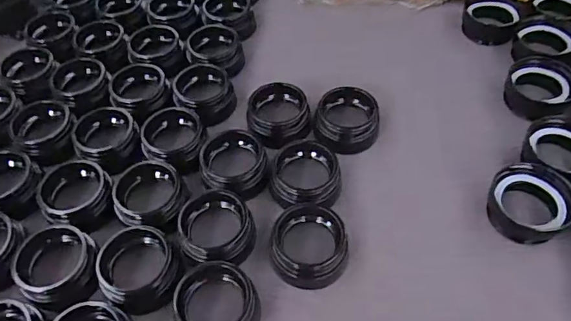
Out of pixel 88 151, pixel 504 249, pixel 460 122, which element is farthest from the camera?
pixel 460 122

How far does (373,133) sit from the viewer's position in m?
0.484

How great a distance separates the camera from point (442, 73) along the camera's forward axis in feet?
1.789

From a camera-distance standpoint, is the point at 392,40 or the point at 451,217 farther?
the point at 392,40

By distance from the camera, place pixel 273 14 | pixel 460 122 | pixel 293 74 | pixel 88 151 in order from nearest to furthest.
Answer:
1. pixel 88 151
2. pixel 460 122
3. pixel 293 74
4. pixel 273 14

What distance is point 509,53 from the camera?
560 mm

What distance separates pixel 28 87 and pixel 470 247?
501mm

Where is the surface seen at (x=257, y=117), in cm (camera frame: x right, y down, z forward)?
(-2.9, -4.5, 49.7)

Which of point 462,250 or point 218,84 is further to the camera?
point 218,84

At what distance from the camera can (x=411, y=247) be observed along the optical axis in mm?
413

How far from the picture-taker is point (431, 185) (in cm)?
45.3

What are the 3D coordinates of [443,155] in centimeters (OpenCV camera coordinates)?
(15.9, -0.5, 47.4)

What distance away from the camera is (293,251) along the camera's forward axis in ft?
1.334

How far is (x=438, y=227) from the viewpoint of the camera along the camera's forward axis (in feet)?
1.392

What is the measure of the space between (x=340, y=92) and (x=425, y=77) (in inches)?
4.88

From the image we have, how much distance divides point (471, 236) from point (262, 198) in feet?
0.626

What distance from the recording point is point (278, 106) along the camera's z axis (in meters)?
0.502

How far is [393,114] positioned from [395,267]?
0.592 feet

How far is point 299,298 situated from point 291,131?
0.178 metres

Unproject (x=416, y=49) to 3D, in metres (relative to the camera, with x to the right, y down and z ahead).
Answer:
(0.156, -0.133, 0.564)

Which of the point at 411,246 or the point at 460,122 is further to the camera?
the point at 460,122

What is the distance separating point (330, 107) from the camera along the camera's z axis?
1.570 ft

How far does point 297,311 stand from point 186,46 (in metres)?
0.332
